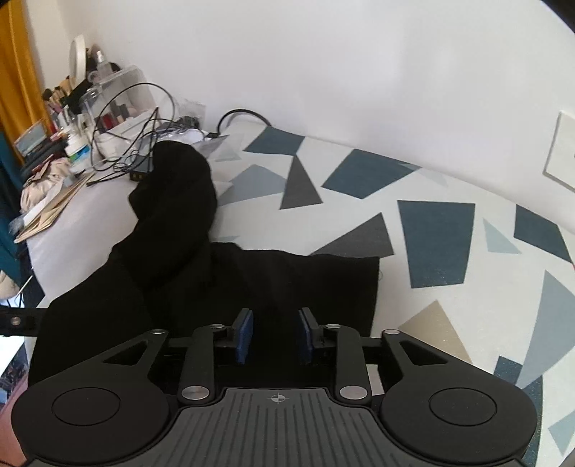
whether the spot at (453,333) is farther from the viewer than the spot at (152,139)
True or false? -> False
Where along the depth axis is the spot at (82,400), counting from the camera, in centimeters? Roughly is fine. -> About 4 cm
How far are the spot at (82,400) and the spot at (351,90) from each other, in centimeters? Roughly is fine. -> About 44 cm
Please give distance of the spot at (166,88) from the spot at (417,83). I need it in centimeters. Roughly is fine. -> About 63 cm
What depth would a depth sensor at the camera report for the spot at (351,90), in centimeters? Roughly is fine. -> About 35 cm
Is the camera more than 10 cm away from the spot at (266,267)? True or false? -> True
